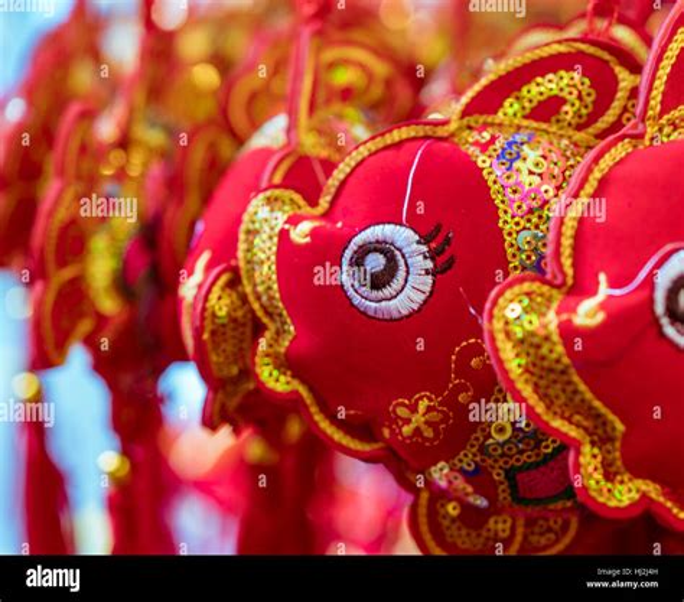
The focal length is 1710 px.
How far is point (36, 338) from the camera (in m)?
0.64
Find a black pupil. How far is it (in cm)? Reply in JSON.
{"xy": [375, 273], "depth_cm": 48.0}
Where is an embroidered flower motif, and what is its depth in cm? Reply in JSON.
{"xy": [420, 419], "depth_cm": 49.1}
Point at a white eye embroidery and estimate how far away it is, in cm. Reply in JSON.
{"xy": [393, 269], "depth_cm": 47.7}
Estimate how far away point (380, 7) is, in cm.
63.8
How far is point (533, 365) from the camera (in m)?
0.44
